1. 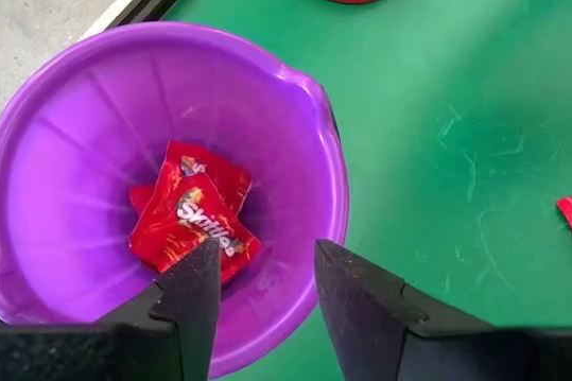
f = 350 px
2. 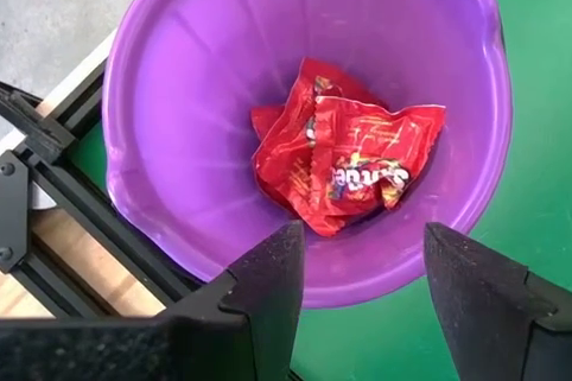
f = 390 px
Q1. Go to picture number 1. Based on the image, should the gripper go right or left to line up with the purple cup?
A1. left

